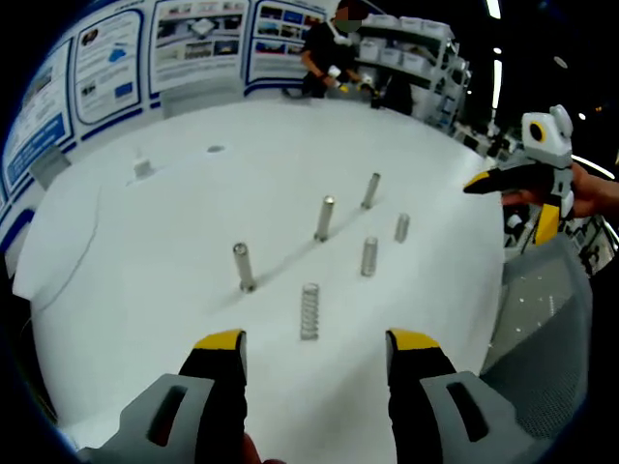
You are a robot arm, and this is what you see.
In this image, the depth of pixel [408, 73] is roughly 155 cm.
When pixel [277, 173] and pixel [243, 296] are compared by camera distance, the farther is pixel [277, 173].
The nearer to the camera, of pixel [430, 107] and pixel [347, 248], is pixel [347, 248].
Measured from the camera, pixel [192, 336] is 14 cm away.
The camera sees pixel [182, 132] at a depth of 47 cm.
